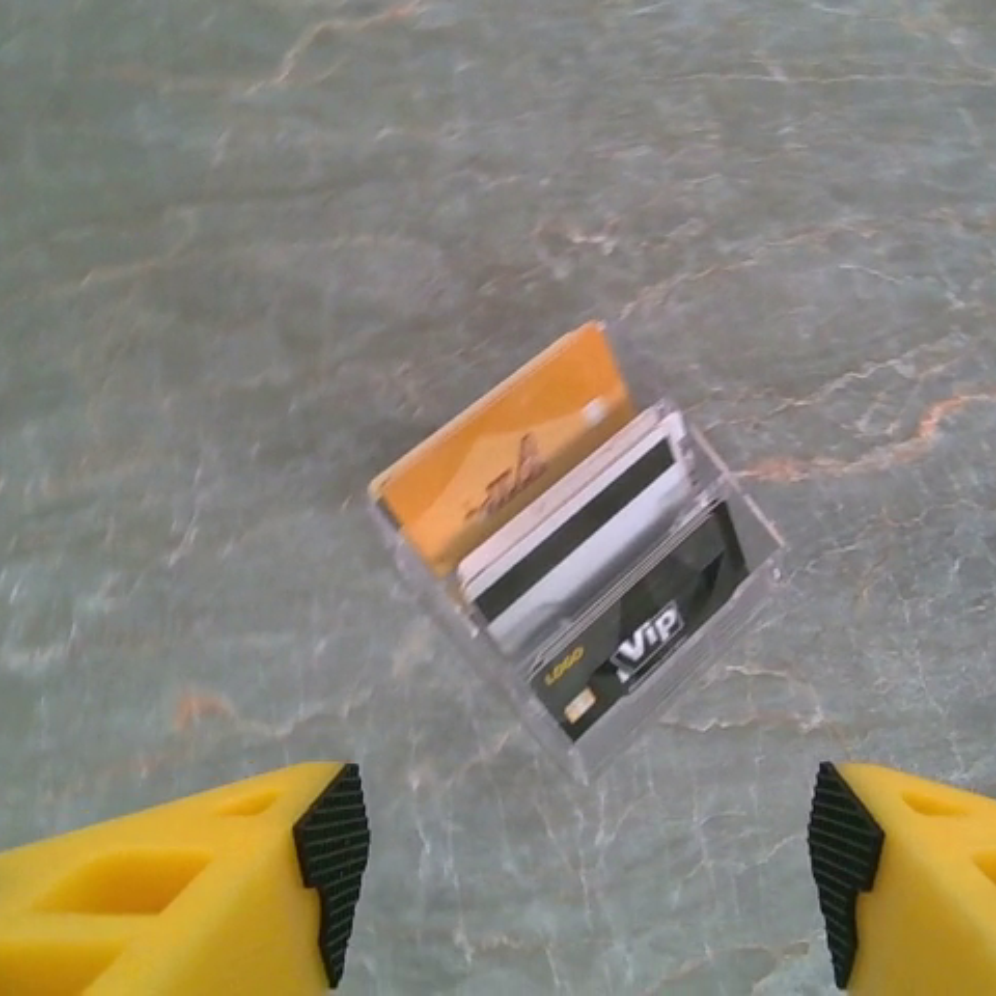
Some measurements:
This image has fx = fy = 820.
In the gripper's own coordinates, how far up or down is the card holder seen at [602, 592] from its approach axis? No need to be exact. down by 7 cm
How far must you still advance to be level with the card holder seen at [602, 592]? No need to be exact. about 16 cm
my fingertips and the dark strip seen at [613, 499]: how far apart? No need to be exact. about 18 cm
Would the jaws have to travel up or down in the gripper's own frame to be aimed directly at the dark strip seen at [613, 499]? down
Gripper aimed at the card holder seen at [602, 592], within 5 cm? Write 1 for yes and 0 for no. 0
